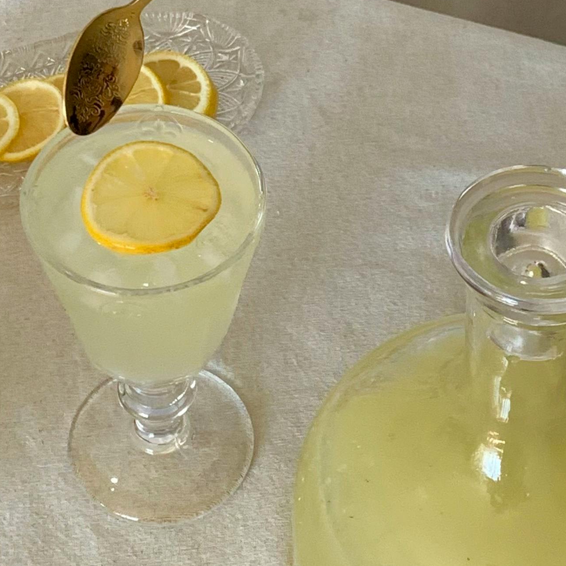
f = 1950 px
- Say which is nearer to the lens: the lemon slice at (148,198) or the gold spoon.
= lemon slice
- Say the depth of the stemmed glass. I need it in inches. No need to be exact. Digits only.
= 27
- What's the biggest dimension of the stemmed glass? I need it in inches. No need to be exact. Digits only.
= 6
- The lemon slice at (148,198) less wide than 1 inch? (yes/no)
= No.
